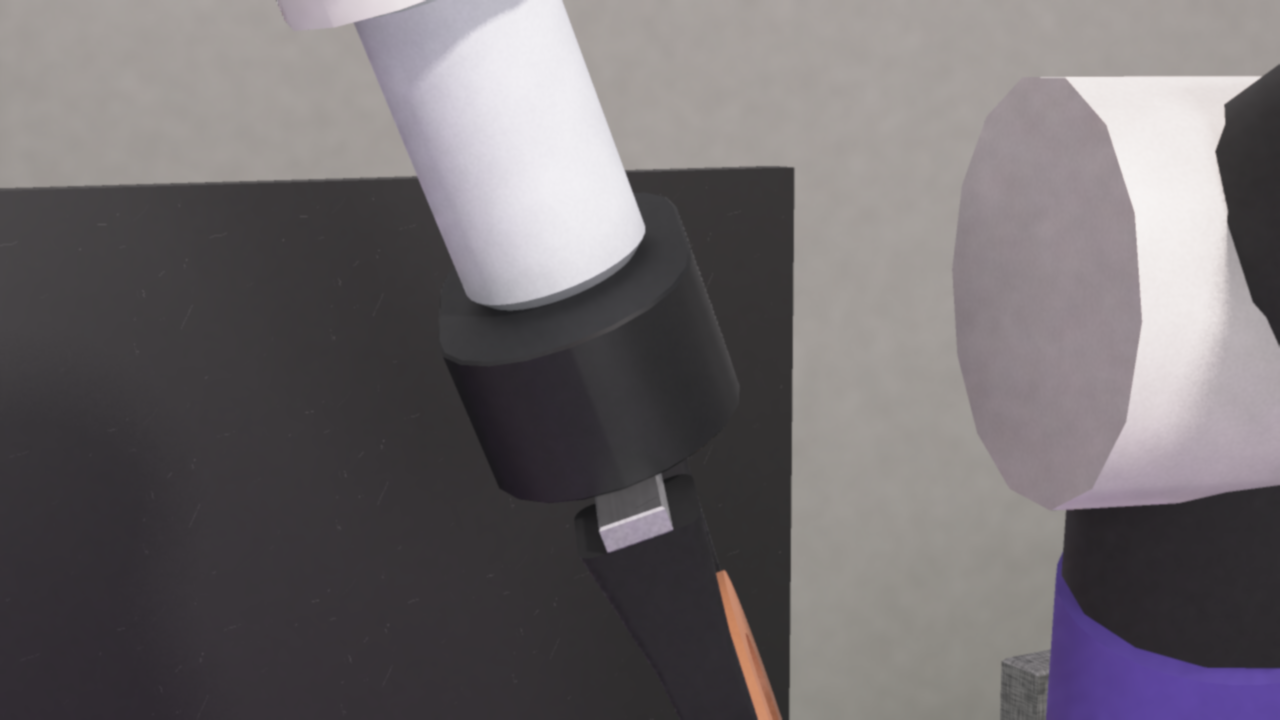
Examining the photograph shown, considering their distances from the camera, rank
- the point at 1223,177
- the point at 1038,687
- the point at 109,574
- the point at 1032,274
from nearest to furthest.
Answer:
the point at 1223,177 → the point at 1032,274 → the point at 109,574 → the point at 1038,687

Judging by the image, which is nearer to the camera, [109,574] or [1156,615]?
[1156,615]

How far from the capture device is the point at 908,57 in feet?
10.888

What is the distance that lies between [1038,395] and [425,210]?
0.498 metres

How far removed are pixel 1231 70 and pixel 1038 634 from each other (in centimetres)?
116.5

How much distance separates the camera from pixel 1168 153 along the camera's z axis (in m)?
0.320

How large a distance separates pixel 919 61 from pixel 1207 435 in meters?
3.081

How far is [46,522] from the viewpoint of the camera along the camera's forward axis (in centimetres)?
74.9

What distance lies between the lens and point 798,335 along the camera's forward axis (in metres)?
3.318

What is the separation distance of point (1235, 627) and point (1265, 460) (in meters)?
0.045

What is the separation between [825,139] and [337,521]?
100.71 inches

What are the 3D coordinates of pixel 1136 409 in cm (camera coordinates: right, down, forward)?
(8.6, 0.9, 31.7)

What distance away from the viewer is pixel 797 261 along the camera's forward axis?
329.7cm

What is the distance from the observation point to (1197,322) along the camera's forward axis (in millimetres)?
313

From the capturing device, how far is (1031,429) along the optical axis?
35.5 centimetres

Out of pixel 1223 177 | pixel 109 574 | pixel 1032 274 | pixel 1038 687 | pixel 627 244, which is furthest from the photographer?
pixel 1038 687

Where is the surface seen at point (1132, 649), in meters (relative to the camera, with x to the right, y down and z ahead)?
(0.101, 0.060, 0.376)

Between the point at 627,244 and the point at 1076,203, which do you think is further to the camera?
the point at 627,244

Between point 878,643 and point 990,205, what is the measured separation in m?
3.173

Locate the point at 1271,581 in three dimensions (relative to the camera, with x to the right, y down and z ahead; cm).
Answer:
(12.3, 4.3, 35.6)

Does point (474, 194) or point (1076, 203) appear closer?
point (1076, 203)

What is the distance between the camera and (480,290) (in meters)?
0.388

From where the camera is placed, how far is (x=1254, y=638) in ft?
1.192
